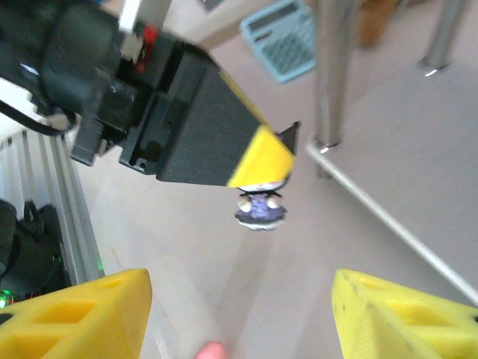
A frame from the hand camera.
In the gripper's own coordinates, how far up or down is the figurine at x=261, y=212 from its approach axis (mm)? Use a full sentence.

In the gripper's own frame, the vertical correction needed to align with the figurine at x=261, y=212 is 23 millimeters down.

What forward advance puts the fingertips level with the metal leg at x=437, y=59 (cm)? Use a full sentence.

Measured along the approach axis, the fingertips are short of the metal leg at x=437, y=59 by 28.1 centimeters.

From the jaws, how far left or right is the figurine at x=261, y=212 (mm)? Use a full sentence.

The lateral shift required before the jaws line up with the figurine at x=261, y=212 is 12 millimeters to the right.

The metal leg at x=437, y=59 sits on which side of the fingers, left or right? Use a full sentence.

To bring the tool in line with the metal leg at x=437, y=59, nudge it right.

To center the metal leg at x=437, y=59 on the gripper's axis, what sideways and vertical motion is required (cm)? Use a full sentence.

The in-plane displacement from the gripper axis to the metal leg at x=437, y=59 amounts to 21.7 centimeters to the right and 4.6 centimeters up.

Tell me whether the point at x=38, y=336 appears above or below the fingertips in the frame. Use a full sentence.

In the frame, the point at x=38, y=336 is below the fingertips.

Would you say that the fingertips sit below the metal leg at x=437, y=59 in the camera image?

Yes.

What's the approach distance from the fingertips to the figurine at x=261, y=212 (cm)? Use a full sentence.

Counting only the direction the gripper points, the figurine at x=261, y=212 is ahead of the jaw tips by 7.7 centimeters.

